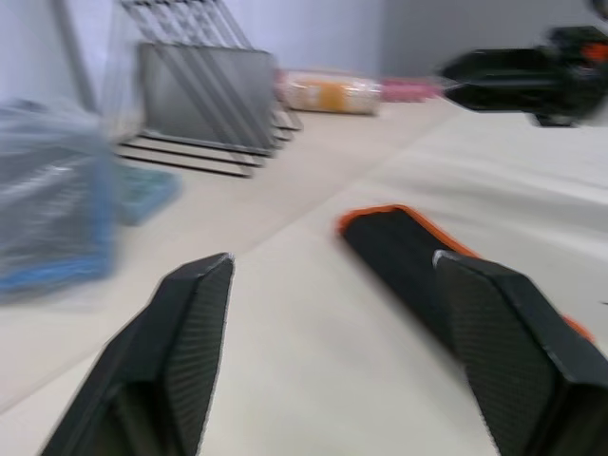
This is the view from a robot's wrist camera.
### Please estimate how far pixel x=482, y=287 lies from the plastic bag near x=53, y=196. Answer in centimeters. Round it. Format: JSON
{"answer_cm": 31}

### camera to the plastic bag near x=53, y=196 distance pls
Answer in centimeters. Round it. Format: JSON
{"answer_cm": 28}

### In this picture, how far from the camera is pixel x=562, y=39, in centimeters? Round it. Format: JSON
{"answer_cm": 25}

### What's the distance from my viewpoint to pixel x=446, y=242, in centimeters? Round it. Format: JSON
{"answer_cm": 27}

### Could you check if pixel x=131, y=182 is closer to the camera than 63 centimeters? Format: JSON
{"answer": true}

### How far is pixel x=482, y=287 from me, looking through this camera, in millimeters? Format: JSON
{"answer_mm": 75}

